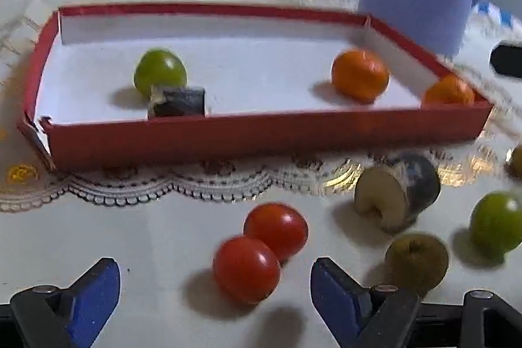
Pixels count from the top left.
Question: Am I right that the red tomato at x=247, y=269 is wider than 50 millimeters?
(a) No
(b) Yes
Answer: a

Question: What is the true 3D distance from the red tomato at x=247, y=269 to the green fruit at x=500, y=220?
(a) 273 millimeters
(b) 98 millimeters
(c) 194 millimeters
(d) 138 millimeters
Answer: d

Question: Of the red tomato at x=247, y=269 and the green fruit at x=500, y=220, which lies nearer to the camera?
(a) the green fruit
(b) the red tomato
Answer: b

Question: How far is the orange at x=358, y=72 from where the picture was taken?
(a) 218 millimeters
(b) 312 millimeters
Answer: b

